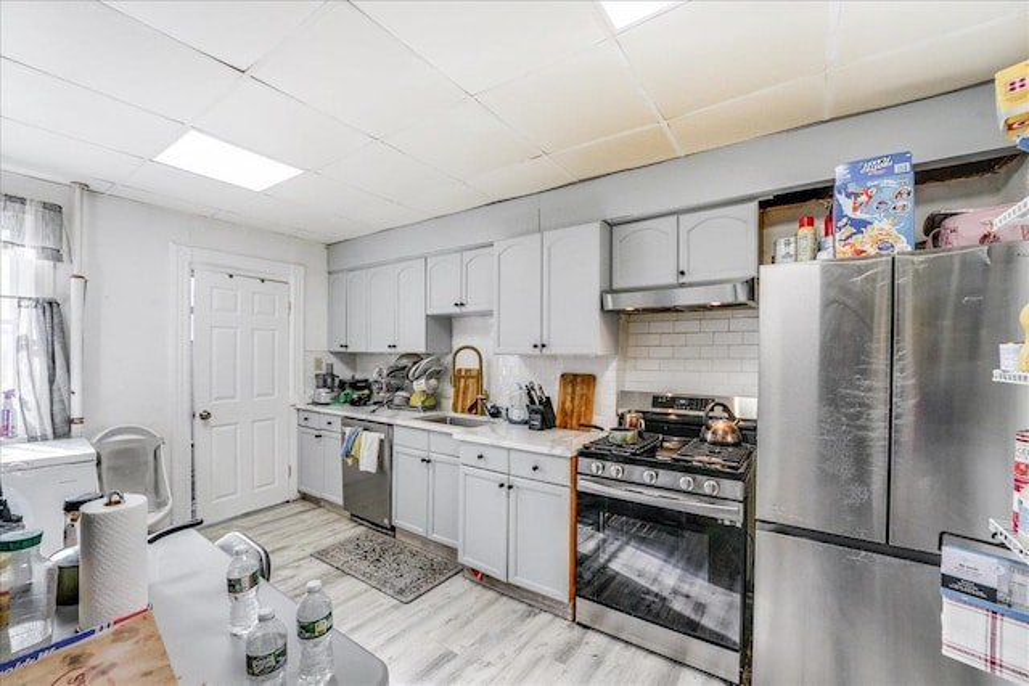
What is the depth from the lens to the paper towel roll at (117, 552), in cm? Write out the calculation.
Edges: (113, 492), (113, 621)
True size across the view ≈ 25.9 cm
Size in the image = 621 - 492 = 129 px
Focal length ≈ 440 px
Depth = focal length × true size / size in the image = 440 × 25.9 / 129 = 88.3 cm
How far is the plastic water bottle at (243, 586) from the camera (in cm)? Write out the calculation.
Edges: (243, 546), (243, 636)
True size across the view ≈ 20.2 cm
Size in the image = 636 - 546 = 90 px
Depth = focal length × true size / size in the image = 440 × 20.2 / 90 = 98.8 cm
